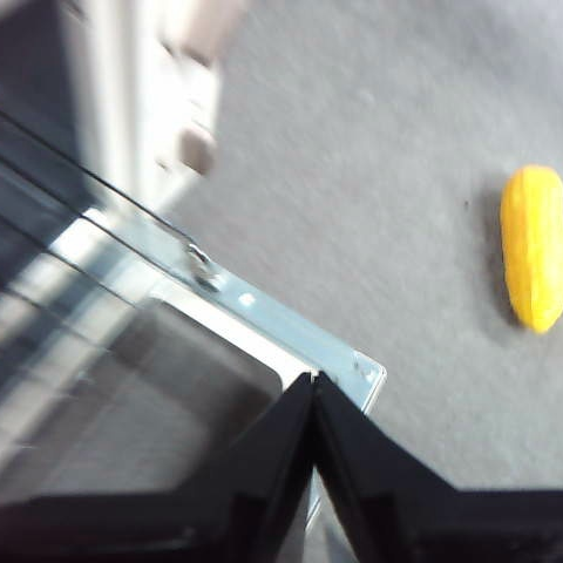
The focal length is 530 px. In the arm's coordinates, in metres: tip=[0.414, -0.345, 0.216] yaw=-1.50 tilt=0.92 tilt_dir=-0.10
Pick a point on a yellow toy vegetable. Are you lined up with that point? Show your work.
Yellow toy vegetable: pixel (535, 246)
Spot straight below the gripper: (237, 522)
Error right in the picture ≈ 0.194 m
Error up in the picture ≈ 0.179 m
Picture right, in the arm's axes = (cos(yaw), sin(yaw)) = (cos(-1.50), sin(-1.50)) = (0.071, -0.997)
Picture up, in the arm's axes = (-sin(yaw), cos(yaw)) = (0.997, 0.071)
Move = error right × picture right + error up × picture up = 0.194 × (0.071, -0.997) + 0.179 × (0.997, 0.071) = (0.192, -0.181) m
Goal = tip + move = (0.414, -0.345) + (0.192, -0.181) = (0.606, -0.526) m
Length of the move = √(0.192² + (-0.181)²) = 0.264 m
Lined up (within 0.02 m)? 0.264 ≥ 0.02, so no
